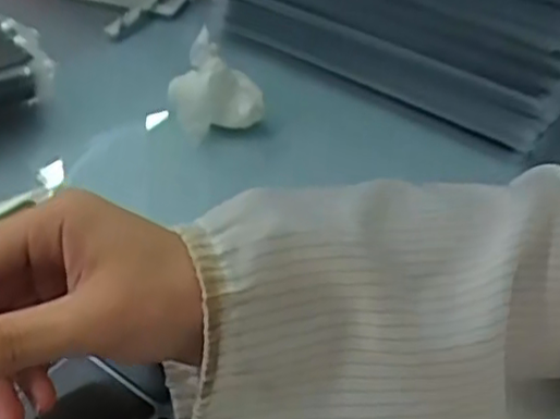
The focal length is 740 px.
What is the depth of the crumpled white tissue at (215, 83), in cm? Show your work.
Endpoints: (194, 41), (261, 119)
Physical size ≈ 7.3 cm
Size in the image = √((261 − 194)² + (119 − 41)²) = 103 px
Distance = focal length × physical size ÷ size in the image = 740 × 7.3 ÷ 103 = 52.4 cm
